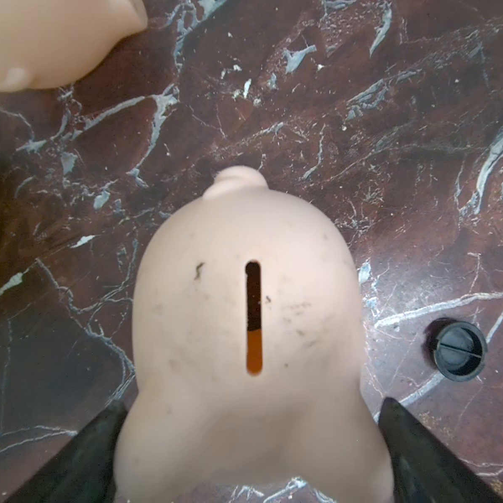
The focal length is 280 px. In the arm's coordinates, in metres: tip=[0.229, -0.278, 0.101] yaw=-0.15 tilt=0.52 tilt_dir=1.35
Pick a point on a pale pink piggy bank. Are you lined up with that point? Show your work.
Pale pink piggy bank: pixel (19, 44)
Where the gripper would land: (245, 340)
Error right in the image ≈ -0.103 m
Error up in the image ≈ 0.139 m
Image right, in the arm's axes = (cos(yaw), sin(yaw)) = (cos(-0.15), sin(-0.15)) = (0.989, -0.149)
Image up, in the arm's axes = (-sin(yaw), cos(yaw)) = (0.149, 0.989)
Move = error right × image right + error up × image up = -0.103 × (0.989, -0.149) + 0.139 × (0.149, 0.989) = (-0.081, 0.153) m
Goal = tip + move = (0.229, -0.278) + (-0.081, 0.153) = (0.148, -0.125) m
Length of the move = √((-0.081)² + 0.153²) = 0.173 m
Lined up (within 0.02 m)? 0.173 ≥ 0.02, so no
